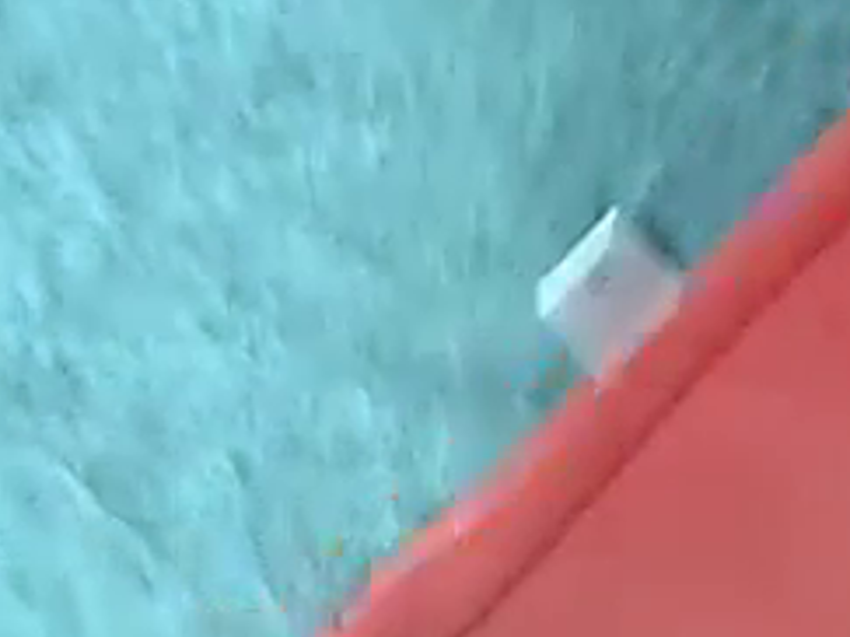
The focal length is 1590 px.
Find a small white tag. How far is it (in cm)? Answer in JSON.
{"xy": [610, 288], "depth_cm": 20.6}
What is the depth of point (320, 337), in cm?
21.0
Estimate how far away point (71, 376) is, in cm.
21.2
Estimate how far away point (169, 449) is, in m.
0.215
